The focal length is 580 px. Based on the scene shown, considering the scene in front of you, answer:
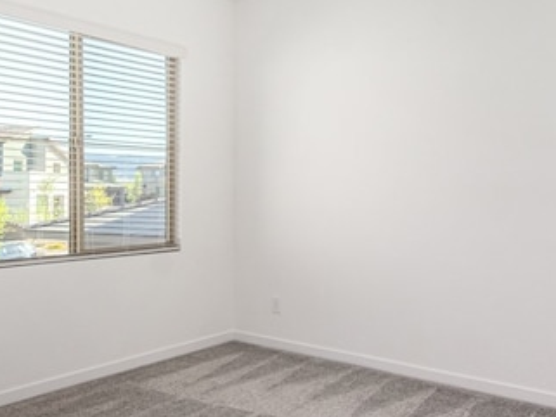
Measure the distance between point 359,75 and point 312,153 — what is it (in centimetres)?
67

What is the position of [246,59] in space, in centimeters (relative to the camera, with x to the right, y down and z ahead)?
(-24, -120, 460)

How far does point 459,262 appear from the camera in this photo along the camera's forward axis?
11.4 feet

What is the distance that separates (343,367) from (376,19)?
7.73 feet

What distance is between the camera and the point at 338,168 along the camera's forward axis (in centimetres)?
408

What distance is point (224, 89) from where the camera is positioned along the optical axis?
15.1 ft

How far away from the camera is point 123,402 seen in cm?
337

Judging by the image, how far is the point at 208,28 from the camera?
4.45m

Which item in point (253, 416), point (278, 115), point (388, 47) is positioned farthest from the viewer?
point (278, 115)

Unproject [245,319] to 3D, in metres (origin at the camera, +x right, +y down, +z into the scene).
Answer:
(-0.25, 0.87, 4.68)

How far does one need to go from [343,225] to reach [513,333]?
1309 mm

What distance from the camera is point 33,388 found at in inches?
137

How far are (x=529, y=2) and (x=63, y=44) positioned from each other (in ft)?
9.12

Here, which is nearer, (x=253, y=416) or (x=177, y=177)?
(x=253, y=416)

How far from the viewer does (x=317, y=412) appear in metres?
3.18

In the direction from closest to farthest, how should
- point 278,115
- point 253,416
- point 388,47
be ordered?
point 253,416, point 388,47, point 278,115

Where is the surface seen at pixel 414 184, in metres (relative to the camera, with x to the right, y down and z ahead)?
(0.88, -0.16, 3.67)

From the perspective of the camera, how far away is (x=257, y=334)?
181 inches

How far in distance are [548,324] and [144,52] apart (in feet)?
10.2

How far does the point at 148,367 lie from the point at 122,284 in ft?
1.94

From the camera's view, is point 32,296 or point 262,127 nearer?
point 32,296

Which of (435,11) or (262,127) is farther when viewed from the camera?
(262,127)

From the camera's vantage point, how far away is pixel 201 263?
4.49 metres
